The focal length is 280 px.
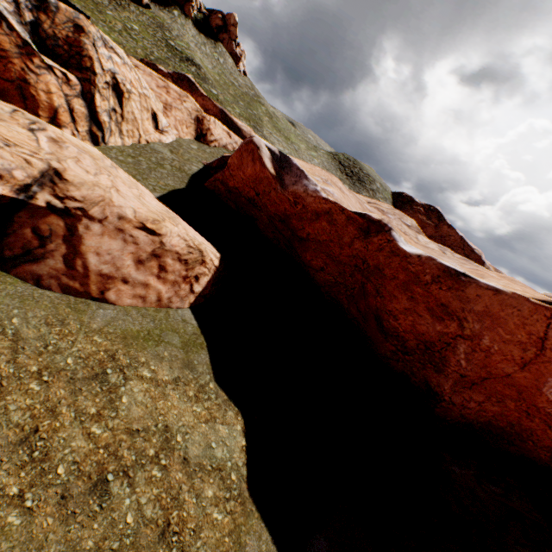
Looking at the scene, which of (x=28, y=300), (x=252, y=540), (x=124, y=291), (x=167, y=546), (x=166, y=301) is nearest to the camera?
(x=167, y=546)

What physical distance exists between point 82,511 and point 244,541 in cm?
438

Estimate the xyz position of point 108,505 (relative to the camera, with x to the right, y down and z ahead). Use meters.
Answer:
(-4.25, 5.83, 7.00)

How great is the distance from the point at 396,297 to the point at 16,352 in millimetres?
15513

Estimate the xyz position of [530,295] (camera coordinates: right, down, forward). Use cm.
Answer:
(1174, 89, 1271)

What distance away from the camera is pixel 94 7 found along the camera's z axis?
37719mm

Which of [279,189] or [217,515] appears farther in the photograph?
[279,189]

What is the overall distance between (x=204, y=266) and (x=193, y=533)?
9662 mm

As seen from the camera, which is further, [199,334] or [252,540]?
[199,334]

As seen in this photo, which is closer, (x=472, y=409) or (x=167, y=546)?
(x=167, y=546)

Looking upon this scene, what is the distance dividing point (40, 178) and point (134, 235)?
356 centimetres

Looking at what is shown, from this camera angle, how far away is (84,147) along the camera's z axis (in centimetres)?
1361

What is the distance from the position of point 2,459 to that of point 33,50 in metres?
20.0

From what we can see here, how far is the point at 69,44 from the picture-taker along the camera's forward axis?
55.6 ft

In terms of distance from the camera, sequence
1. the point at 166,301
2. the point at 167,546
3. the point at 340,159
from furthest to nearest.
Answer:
the point at 340,159 > the point at 166,301 > the point at 167,546

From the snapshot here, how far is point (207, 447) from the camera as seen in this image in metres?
9.10

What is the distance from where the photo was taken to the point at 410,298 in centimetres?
1402

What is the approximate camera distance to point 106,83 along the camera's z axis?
18406 mm

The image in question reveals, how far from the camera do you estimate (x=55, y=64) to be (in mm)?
16422

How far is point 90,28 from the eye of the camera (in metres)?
17.8

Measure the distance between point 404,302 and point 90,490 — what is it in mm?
14090

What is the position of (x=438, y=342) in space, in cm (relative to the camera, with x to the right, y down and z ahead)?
(805, 331, 1367)

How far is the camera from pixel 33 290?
9.77 metres
